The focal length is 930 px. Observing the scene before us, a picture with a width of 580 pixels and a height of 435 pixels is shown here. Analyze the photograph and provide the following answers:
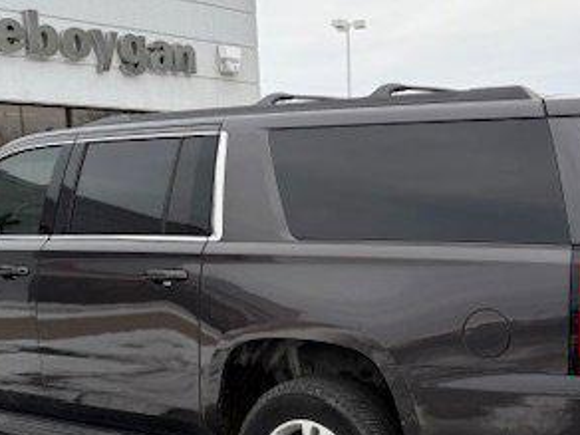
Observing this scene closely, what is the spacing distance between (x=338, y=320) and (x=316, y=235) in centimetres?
40

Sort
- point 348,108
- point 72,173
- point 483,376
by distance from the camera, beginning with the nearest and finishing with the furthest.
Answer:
point 483,376 → point 348,108 → point 72,173

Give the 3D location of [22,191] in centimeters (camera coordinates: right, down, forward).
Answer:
(-143, -13, 509)

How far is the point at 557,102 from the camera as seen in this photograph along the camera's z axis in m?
3.39

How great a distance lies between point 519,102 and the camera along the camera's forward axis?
3.48m

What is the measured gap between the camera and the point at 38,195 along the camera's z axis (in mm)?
4989

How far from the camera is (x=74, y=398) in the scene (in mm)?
4631

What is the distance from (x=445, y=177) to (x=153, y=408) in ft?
5.83

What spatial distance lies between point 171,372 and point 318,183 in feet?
3.62

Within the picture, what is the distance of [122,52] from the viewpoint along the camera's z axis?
1748cm

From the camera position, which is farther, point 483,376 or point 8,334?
point 8,334

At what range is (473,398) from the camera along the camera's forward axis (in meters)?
3.31

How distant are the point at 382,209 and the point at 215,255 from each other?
0.81m

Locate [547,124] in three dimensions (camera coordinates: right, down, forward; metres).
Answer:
(0.94, -0.34, 3.38)

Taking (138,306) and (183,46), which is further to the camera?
(183,46)

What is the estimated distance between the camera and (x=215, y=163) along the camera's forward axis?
428cm

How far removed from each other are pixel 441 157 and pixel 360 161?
375 millimetres

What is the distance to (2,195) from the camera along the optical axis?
5195mm

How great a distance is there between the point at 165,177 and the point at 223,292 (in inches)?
29.5

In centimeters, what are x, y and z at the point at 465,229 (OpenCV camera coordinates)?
(66, 4, 344)

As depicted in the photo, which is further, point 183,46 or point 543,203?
point 183,46

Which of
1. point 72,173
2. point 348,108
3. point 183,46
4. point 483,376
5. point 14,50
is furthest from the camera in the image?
point 183,46

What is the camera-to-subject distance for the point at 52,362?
15.4ft
